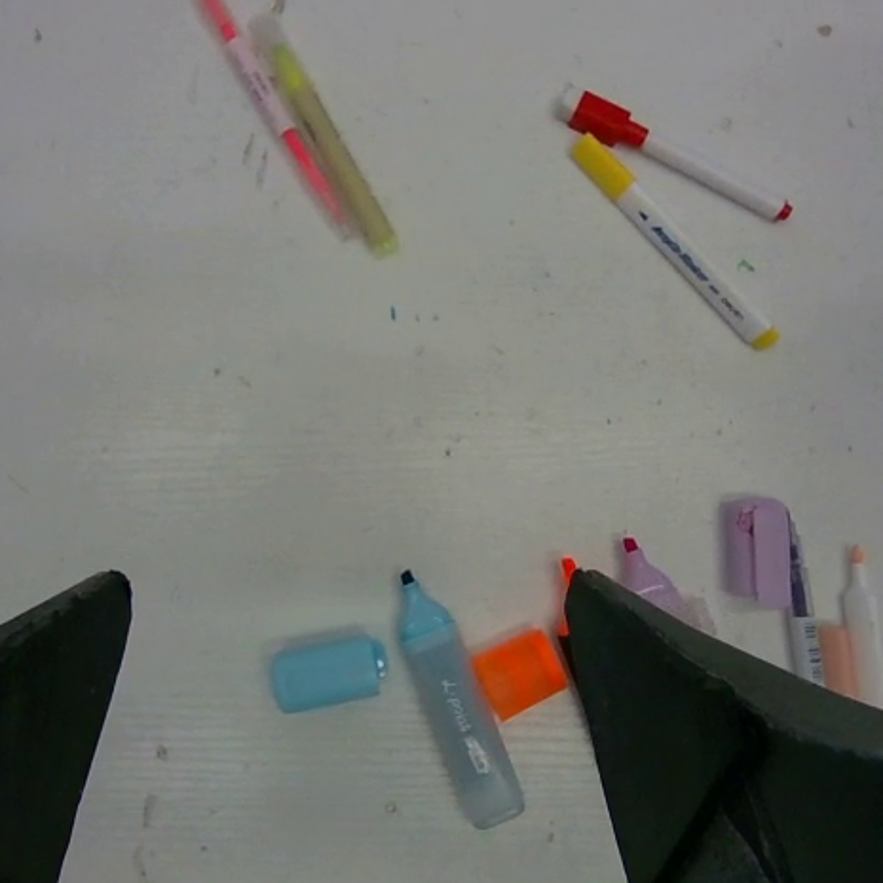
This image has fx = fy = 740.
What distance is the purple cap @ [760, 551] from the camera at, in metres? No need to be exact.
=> 0.30 m.
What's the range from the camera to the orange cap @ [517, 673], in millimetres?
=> 288 mm.
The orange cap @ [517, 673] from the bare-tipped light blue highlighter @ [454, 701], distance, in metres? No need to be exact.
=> 0.03 m.
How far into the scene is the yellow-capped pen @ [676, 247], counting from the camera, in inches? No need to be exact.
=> 13 in.
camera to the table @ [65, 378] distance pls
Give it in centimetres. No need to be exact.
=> 30 cm.
